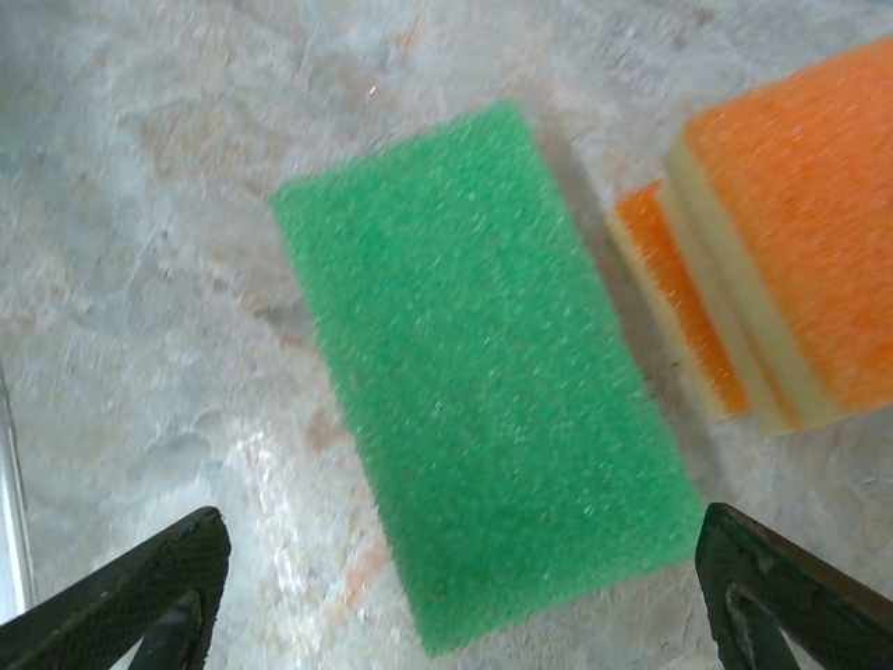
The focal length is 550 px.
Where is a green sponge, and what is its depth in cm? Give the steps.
Location: (522, 461)
Endpoints: (399, 145), (571, 599)
Size in pixels = sqrt((571 - 399)**2 + (599 - 145)**2) = 485 px
True size ~ 11.2 cm
Depth = focal length * true size / size in pixels = 550 * 11.2 / 485 = 12.7 cm
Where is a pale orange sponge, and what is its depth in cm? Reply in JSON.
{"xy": [779, 175], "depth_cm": 10.7}
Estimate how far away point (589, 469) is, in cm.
11.9
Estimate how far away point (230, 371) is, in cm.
17.1
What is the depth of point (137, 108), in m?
0.192
